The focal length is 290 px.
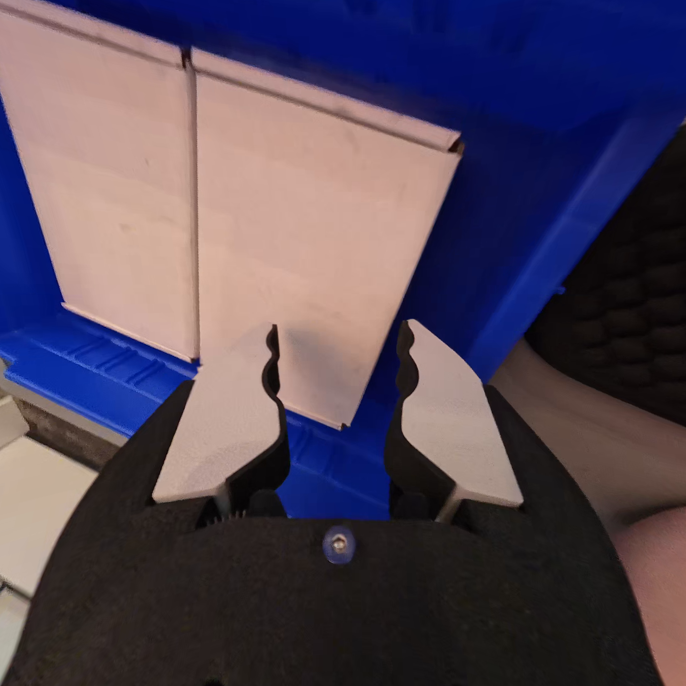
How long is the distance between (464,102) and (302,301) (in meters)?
0.114

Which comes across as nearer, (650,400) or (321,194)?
(321,194)

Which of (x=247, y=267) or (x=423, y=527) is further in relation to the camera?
(x=247, y=267)

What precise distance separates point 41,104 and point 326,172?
0.467 feet

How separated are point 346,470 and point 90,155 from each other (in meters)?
0.213

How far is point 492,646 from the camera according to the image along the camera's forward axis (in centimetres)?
3.9

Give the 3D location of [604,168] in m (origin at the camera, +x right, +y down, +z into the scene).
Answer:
(0.085, -0.057, 0.094)

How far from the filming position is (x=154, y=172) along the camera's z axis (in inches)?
5.28

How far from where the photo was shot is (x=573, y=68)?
0.085 m

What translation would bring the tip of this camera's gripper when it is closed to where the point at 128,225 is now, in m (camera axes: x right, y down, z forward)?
(-0.112, -0.054, 0.008)

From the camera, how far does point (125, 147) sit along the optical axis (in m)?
0.132

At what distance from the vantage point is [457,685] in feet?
0.120

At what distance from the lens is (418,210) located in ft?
0.355

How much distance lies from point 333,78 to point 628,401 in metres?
0.232

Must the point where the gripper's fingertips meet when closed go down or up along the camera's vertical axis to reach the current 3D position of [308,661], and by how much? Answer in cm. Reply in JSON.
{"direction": "down", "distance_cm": 5.0}

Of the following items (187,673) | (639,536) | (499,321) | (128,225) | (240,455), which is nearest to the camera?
(187,673)

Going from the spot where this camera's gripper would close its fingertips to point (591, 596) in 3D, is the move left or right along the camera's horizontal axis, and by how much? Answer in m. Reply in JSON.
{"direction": "right", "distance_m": 0.042}

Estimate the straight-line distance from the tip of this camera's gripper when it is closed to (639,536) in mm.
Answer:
260

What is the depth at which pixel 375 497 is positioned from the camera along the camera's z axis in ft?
0.557

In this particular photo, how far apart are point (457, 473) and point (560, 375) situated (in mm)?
157

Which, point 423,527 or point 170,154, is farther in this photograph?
point 170,154

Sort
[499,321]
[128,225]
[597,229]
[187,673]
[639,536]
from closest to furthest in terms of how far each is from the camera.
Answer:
[187,673], [597,229], [499,321], [128,225], [639,536]

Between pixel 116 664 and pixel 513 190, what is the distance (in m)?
0.191

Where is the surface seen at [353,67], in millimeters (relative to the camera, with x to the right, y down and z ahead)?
(5, -126, 132)

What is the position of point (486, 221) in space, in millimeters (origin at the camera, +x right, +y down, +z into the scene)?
(74, -63, 149)

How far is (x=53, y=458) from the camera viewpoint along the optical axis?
7.768ft

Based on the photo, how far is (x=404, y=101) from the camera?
13.8 centimetres
